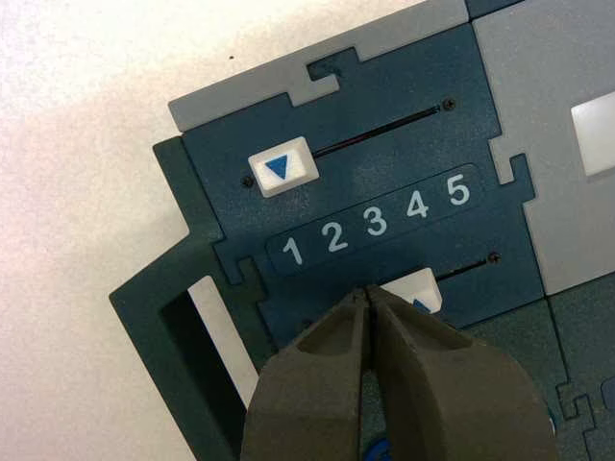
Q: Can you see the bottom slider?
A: Yes.
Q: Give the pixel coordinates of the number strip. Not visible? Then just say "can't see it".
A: [375, 221]
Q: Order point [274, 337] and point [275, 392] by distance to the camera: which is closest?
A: Point [275, 392].
